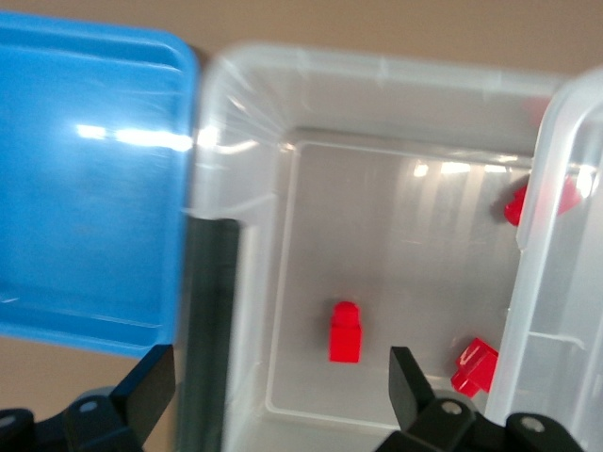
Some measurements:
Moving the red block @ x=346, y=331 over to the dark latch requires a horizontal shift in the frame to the left.
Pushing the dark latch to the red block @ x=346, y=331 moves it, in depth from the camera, farther
